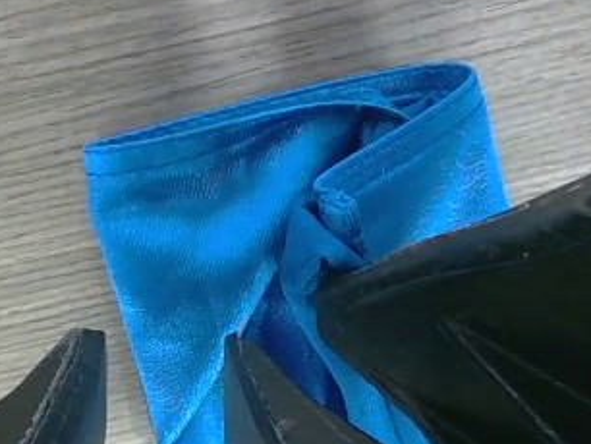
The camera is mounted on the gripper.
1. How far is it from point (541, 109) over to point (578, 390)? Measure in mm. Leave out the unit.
110
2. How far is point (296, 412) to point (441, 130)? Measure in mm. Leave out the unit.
79
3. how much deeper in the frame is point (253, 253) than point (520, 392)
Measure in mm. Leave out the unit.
51
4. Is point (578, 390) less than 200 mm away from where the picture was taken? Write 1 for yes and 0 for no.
1
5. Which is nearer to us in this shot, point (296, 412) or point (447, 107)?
point (296, 412)
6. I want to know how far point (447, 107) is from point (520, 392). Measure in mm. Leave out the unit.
71
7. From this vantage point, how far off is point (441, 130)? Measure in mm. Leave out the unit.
162
